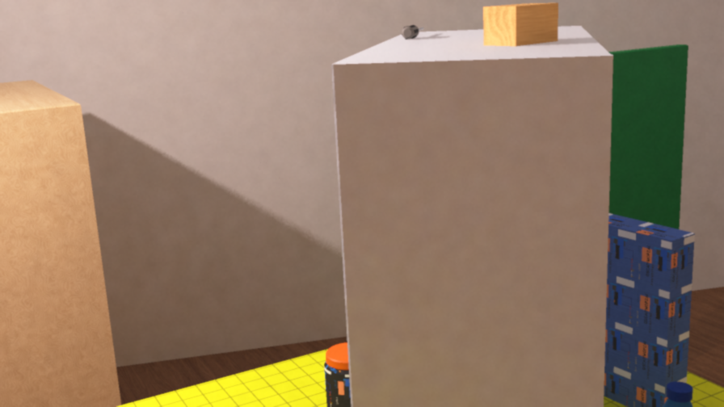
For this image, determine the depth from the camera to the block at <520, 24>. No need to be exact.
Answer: 92 cm.
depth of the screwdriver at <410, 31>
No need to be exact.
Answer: 112 cm.
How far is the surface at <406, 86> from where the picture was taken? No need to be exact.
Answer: 80 cm.
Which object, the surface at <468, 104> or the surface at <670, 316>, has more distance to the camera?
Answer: The surface at <670, 316>.
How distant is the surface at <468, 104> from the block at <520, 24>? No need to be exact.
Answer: 18 cm.
